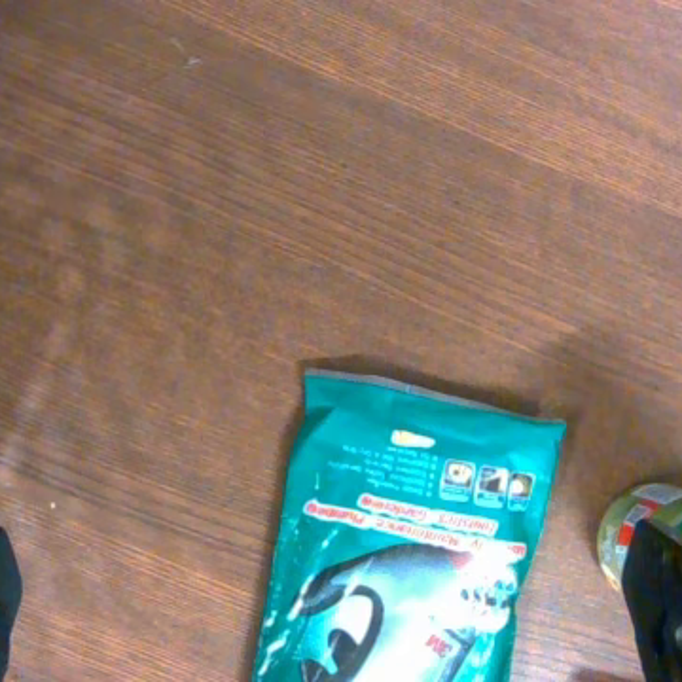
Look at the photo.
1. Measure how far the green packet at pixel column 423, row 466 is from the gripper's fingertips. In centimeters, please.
~22.4 cm
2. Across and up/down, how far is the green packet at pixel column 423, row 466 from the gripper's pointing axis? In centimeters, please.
5.0 cm to the right, 12.2 cm down
